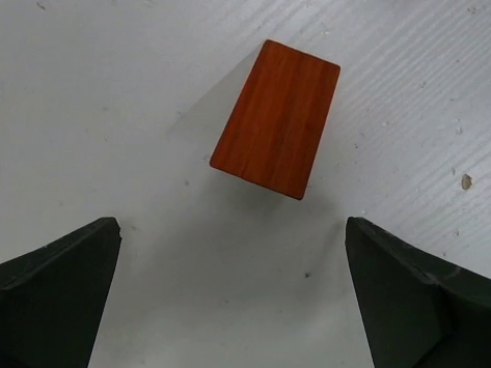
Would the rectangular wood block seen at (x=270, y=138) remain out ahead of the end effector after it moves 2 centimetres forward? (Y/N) N.
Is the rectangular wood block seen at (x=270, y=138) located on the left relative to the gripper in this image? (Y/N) N.
